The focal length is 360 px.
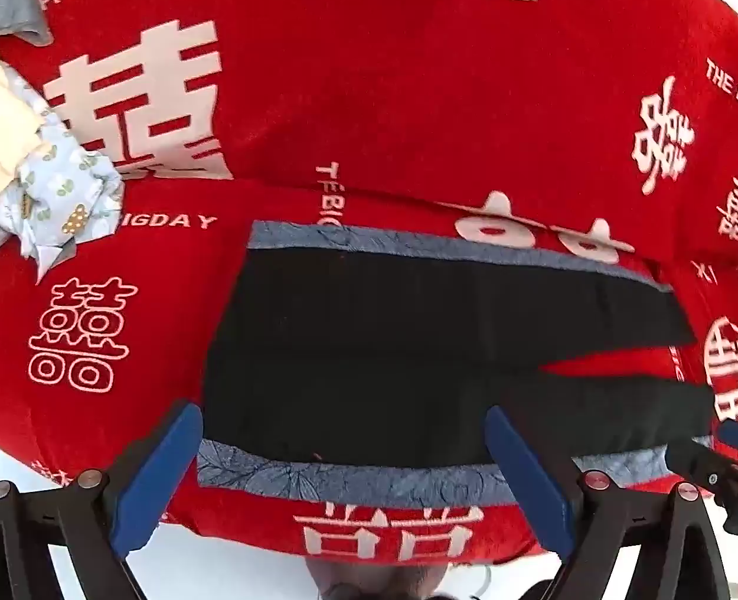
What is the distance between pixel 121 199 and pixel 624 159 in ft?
2.87

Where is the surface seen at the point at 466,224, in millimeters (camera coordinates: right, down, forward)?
(154, -117, 547)

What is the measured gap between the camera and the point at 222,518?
0.34m

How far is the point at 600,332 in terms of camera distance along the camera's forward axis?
1.505 feet

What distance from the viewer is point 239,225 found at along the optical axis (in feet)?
1.76

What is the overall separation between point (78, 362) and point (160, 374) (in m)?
0.13

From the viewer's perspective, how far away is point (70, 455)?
32.5 cm

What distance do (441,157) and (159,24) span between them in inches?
18.78

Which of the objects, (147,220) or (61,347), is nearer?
(61,347)

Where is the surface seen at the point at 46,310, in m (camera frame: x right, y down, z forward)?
(-0.490, 0.019, 0.392)

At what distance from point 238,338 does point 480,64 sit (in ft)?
1.55

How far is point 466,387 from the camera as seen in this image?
1.281 feet

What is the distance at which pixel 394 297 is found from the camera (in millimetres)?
453

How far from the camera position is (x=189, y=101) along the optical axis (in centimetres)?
44.7

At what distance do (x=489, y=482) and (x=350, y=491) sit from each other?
0.503 feet

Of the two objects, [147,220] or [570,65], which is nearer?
[570,65]

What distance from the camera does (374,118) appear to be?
18.08 inches

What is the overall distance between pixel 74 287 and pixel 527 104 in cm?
72.3

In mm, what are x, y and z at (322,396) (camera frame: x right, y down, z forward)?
(-49, 104, 380)

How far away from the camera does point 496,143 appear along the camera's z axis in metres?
0.46

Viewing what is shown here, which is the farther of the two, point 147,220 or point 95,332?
point 147,220
